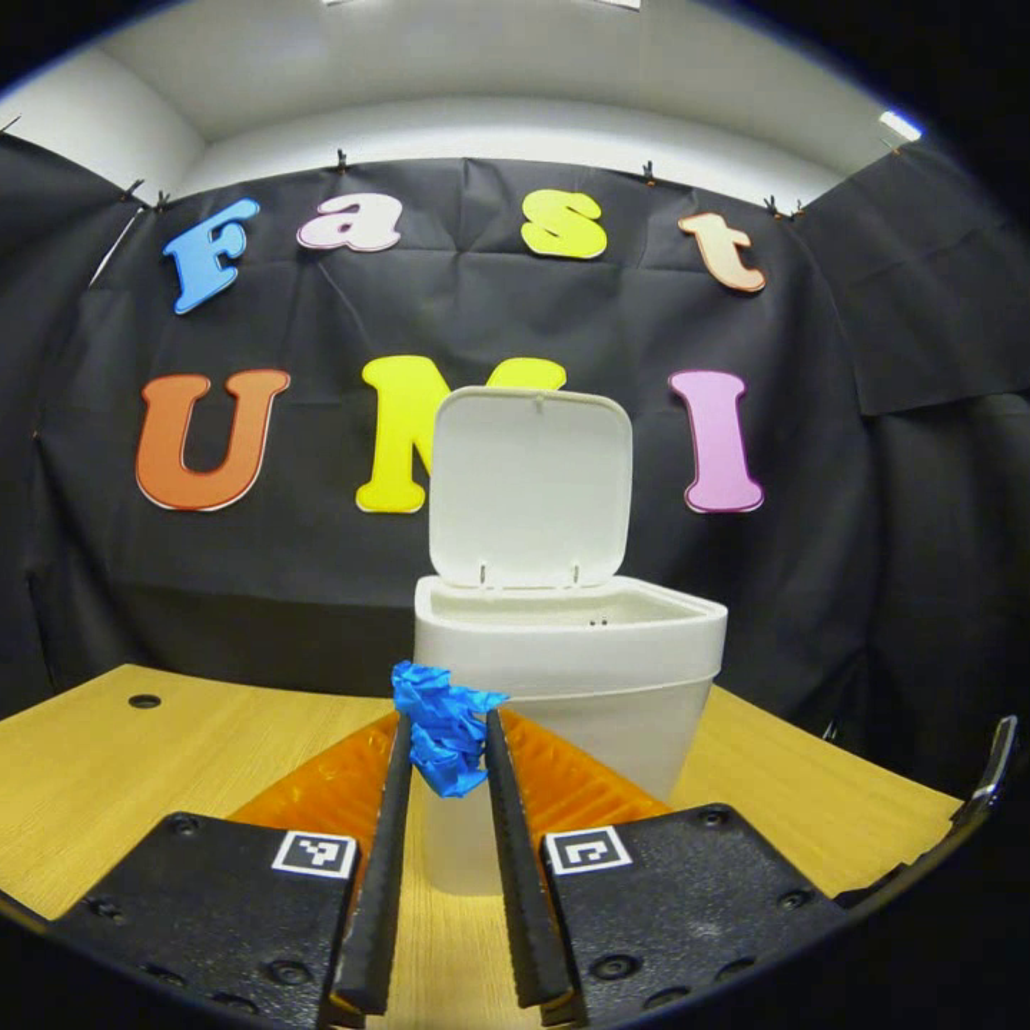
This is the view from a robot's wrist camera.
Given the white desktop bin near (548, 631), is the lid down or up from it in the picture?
Up
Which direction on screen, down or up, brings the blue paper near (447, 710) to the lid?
Up
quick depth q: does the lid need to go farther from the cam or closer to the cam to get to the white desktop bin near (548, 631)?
Closer
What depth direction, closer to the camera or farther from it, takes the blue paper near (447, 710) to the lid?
Farther
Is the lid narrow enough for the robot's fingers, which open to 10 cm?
No
